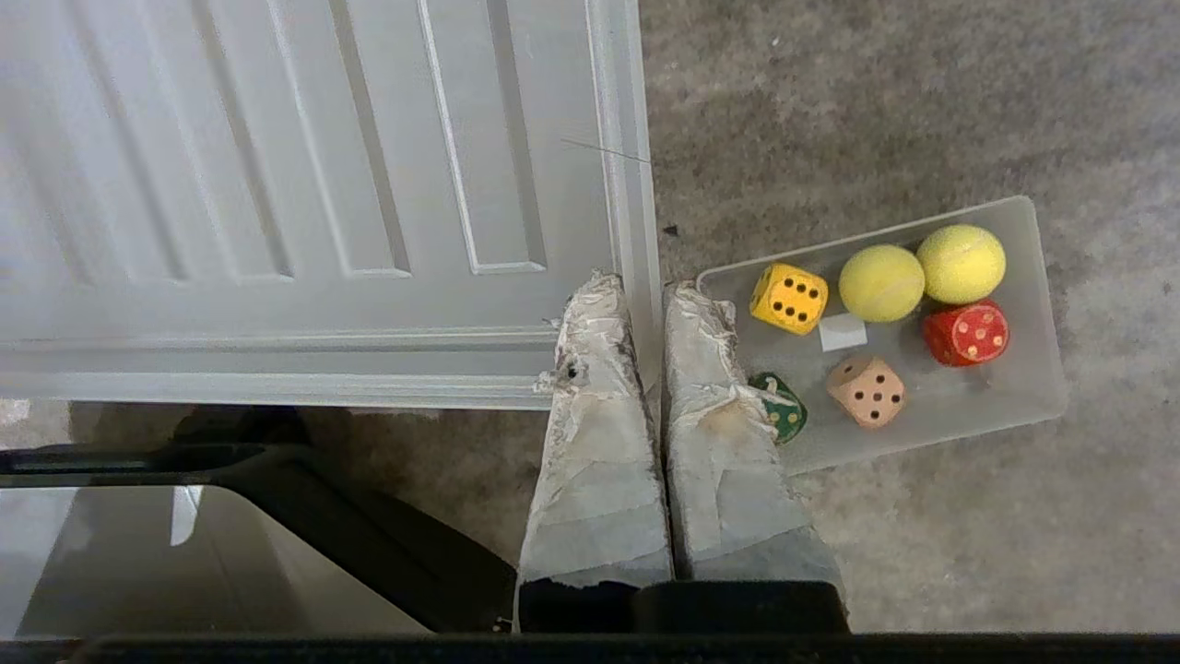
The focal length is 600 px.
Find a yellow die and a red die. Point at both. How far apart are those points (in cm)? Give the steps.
Yellow die: pixel (788, 301), depth: about 50.1 cm
Red die: pixel (964, 333), depth: about 49.9 cm
Difference in the image plane: about 15.2 cm
Depth difference = 50.1 - 49.9 = 0.2 cm
Straight-line distance = sqrt(difference in the image plane^2 + depth difference^2) = sqrt(15.2^2 + 0.2^2) = 15.2 cm
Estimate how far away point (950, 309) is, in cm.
52.2
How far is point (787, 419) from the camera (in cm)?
51.1
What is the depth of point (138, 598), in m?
0.350
